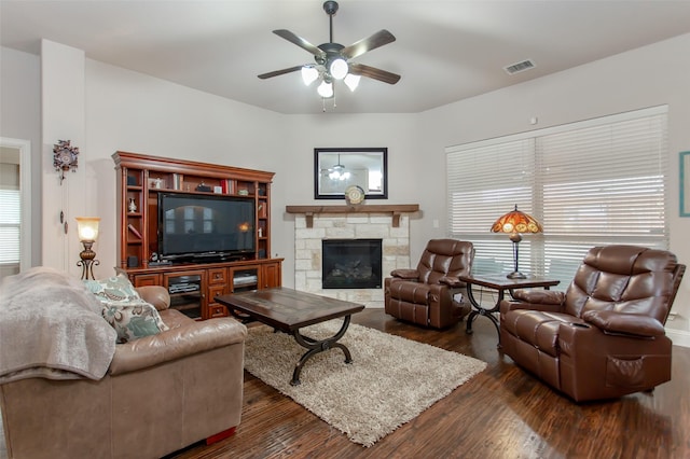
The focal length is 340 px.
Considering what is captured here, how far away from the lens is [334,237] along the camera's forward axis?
17.2 feet

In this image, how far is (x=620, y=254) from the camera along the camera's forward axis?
2768mm

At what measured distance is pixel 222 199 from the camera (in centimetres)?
440

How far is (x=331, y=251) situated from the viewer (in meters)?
5.33

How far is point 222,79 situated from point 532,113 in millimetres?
3900

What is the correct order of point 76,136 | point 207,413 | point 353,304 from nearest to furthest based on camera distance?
point 207,413, point 353,304, point 76,136

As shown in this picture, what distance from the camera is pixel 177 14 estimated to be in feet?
9.50

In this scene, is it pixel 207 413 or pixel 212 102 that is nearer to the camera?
pixel 207 413

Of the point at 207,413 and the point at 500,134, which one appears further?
the point at 500,134

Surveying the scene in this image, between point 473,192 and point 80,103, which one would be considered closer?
point 80,103

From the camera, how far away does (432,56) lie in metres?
3.62

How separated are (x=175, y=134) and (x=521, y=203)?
180 inches

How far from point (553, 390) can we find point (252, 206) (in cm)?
391

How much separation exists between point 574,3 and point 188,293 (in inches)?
184

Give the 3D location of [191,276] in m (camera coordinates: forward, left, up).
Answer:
(3.96, 1.81, -0.55)

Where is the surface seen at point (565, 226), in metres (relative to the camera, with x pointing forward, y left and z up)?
(4.00, -2.63, 0.03)

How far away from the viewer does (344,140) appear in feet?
17.5

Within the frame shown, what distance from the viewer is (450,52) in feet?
11.6

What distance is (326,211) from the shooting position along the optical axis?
520cm

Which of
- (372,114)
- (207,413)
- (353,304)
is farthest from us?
(372,114)

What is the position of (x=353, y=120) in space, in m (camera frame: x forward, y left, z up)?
(5.32, -0.13, 1.74)

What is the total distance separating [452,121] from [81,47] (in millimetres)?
4589

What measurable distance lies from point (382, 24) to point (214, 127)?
2768 mm
